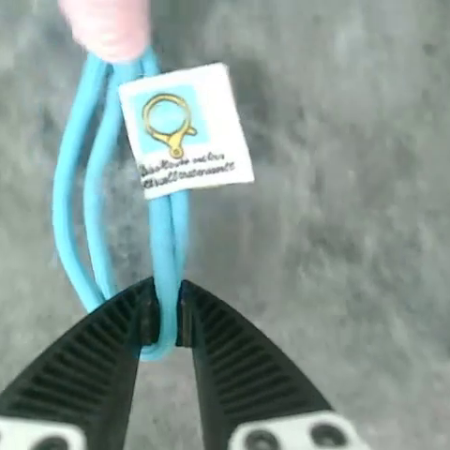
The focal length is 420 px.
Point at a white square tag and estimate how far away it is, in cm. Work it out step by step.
Position in the image: (180, 114)
Edges: (173, 72), (198, 188)
Apparent size = sqrt((198 - 173)**2 + (188 - 72)**2) = 119 px
True size ~ 3.0 cm
Distance from the camera = focal length * true size / apparent size = 420 * 3.0 / 119 = 10.6 cm
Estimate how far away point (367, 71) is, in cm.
11.6
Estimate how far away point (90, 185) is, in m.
0.124
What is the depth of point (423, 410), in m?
0.163
